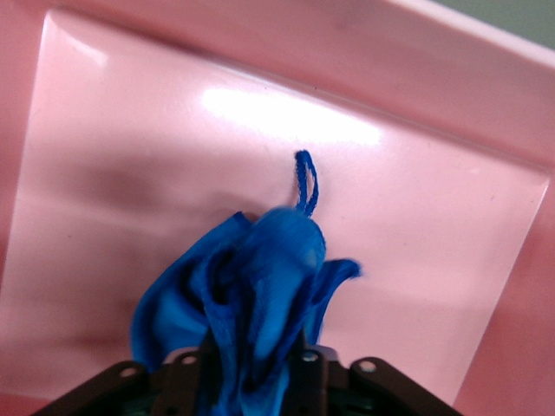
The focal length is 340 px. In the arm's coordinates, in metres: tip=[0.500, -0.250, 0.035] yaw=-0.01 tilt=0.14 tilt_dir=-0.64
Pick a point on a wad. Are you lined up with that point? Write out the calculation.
Wad: pixel (261, 277)
Spot straight below the gripper: (257, 331)
Offset right in the picture ≈ 0.001 m
Offset up in the picture ≈ 0.040 m
Picture right, in the arm's axes = (cos(yaw), sin(yaw)) = (cos(-0.01), sin(-0.01)) = (1.000, -0.010)
Picture up, in the arm's axes = (-sin(yaw), cos(yaw)) = (0.010, 1.000)
Move = offset right × picture right + offset up × picture up = 0.001 × (1.000, -0.010) + 0.040 × (0.010, 1.000) = (0.001, 0.040) m
Goal = tip + move = (0.500, -0.250) + (0.001, 0.040) = (0.501, -0.210) m
Distance to move = √(0.001² + 0.040²) = 0.040 m
Lined up (within 0.02 m)? 0.040 ≥ 0.02, so no
